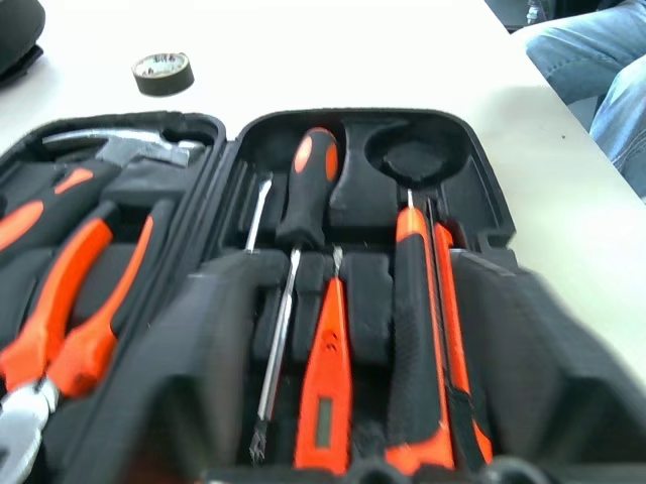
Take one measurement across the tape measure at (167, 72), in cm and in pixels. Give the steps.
Physical size ≈ 4.5 cm
Opposite edges: (137, 80), (189, 67)
Apparent size = √((189 − 137)² + (80 − 67)²) = 54 px
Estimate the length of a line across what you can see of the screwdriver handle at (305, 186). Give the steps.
Physical size ≈ 2.3 cm
Opposite edges: (288, 184), (330, 191)
Apparent size = √((330 − 288)² + (191 − 184)²) = 43 px
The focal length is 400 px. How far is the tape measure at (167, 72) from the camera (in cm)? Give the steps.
Depth = focal length × physical size ÷ apparent size = 400 × 4.5 ÷ 54 = 33.3 cm
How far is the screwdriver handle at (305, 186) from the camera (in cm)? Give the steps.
Depth = focal length × physical size ÷ apparent size = 400 × 2.3 ÷ 43 = 21.4 cm
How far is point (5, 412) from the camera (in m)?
0.134
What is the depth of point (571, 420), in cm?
6.9
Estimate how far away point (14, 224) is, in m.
0.188
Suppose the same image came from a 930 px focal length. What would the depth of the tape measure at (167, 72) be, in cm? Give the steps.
Depth = focal length × physical size ÷ apparent size = 930 × 4.5 ÷ 54 = 77.5 cm
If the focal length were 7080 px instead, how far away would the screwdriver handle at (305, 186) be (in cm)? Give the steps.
Depth = focal length × physical size ÷ apparent size = 7080 × 2.3 ÷ 43 = 378.7 cm
